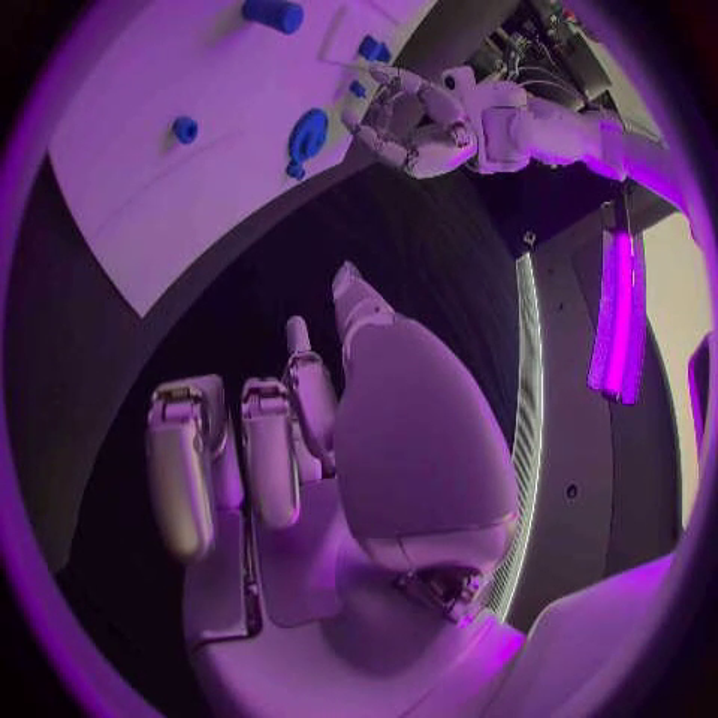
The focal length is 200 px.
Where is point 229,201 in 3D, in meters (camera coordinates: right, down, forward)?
(-0.136, -0.139, 0.171)

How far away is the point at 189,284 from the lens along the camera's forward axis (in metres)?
0.196

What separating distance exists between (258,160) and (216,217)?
0.222 ft

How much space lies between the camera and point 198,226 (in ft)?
0.495

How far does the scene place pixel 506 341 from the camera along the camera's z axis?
4.812ft

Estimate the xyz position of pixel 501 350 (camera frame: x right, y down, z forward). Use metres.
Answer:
(1.211, -0.051, 1.383)

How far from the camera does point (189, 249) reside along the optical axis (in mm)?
157

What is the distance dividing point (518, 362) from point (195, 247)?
92.36 inches

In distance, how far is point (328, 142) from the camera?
0.243 m

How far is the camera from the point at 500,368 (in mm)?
1332

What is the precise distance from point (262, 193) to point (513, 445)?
210.3cm

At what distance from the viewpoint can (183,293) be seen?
0.191m

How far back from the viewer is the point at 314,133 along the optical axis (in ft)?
0.592

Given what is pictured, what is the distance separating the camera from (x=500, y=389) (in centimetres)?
130.4

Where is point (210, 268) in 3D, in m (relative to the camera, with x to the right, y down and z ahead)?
(-0.192, -0.097, 0.219)
